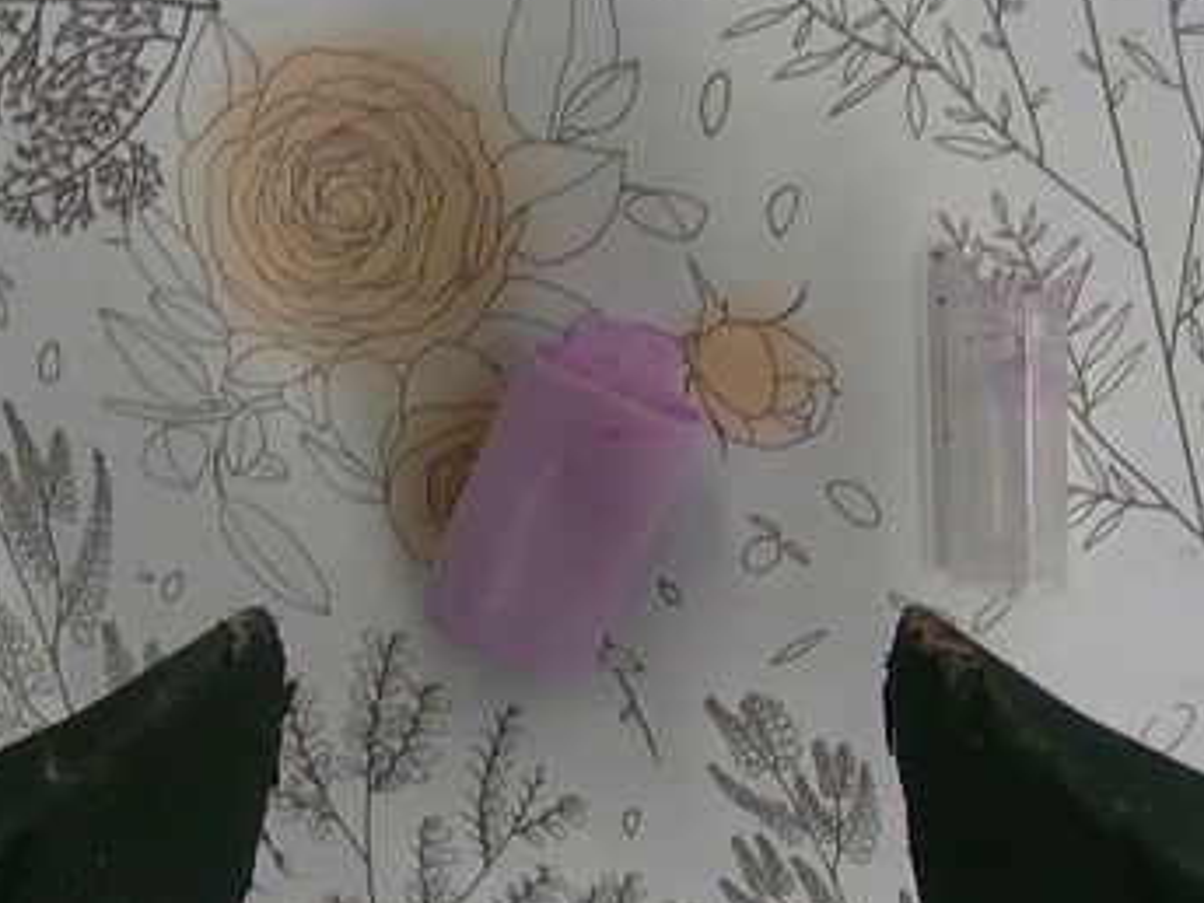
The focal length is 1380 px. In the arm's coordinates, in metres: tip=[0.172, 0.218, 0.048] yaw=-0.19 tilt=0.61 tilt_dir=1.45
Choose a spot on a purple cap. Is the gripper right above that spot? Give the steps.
Purple cap: at (596, 446)
Where the gripper would land: (591, 575)
Error right in the image ≈ 0.000 m
Error up in the image ≈ 0.017 m
Image right, in the arm's axes = (cos(yaw), sin(yaw)) = (cos(-0.19), sin(-0.19)) = (0.982, -0.189)
Image up, in the arm's axes = (-sin(yaw), cos(yaw)) = (0.189, 0.982)
Move = error right × image right + error up × image up = 0.000 × (0.982, -0.189) + 0.017 × (0.189, 0.982) = (0.003, 0.017) m
New position = tip + move = (0.172, 0.218) + (0.003, 0.017) = (0.175, 0.235) m
Length of the move = √(0.003² + 0.017²) = 0.017 m
Lined up (within 0.02 m)? 0.017 < 0.02, so yes
